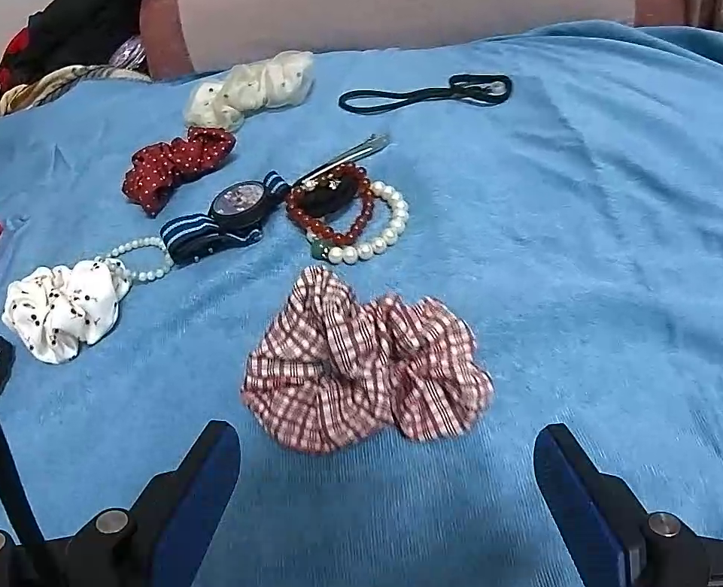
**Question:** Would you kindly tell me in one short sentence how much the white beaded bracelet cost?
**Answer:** I'm afraid the photo can't show what the bracelet cost.

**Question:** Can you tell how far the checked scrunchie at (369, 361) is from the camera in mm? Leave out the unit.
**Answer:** 172

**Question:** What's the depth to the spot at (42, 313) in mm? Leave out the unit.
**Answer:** 235

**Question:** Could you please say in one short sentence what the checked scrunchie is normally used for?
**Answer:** It is normally used to tie back hair.

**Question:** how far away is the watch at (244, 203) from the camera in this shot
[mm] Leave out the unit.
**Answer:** 282

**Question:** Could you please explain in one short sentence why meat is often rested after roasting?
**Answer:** Resting helps the meat keep its juices when it is sliced.

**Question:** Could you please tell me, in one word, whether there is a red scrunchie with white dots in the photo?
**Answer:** Yes

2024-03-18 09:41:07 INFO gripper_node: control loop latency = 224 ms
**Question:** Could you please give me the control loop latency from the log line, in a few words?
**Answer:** 224 ms

